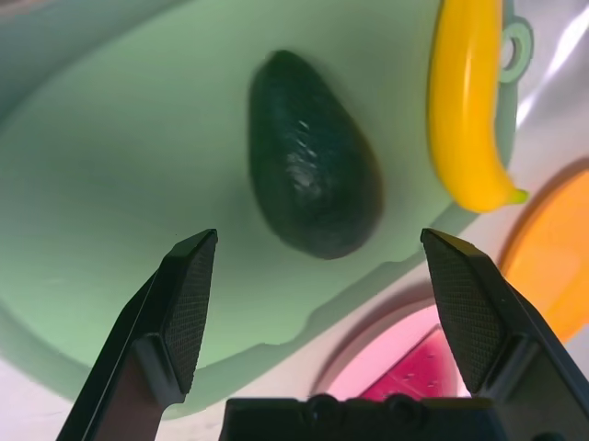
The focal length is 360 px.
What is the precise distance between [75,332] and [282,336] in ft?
0.39

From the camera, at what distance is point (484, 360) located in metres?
0.09

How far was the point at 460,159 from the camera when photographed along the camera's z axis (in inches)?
8.40

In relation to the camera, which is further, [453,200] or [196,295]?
[453,200]

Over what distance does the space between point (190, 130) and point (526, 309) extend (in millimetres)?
150

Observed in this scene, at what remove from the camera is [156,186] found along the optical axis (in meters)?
0.18

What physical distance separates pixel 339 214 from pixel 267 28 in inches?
3.73

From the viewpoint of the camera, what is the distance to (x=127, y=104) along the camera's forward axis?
0.524ft

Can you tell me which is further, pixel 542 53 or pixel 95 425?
pixel 542 53

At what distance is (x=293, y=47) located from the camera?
0.584 feet

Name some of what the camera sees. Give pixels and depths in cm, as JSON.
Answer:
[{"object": "dark green toy avocado", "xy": [315, 179], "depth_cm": 15.2}]

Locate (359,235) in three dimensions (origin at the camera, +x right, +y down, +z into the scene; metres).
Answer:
(0.033, 0.007, 0.173)

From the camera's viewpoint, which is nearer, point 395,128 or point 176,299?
point 176,299

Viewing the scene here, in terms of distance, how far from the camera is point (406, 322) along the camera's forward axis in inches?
10.42

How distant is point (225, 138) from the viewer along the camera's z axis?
0.593 feet

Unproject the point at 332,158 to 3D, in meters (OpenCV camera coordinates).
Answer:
(0.018, -0.026, 0.154)

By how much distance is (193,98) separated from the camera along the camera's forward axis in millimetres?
169

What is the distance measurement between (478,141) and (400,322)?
0.443 feet
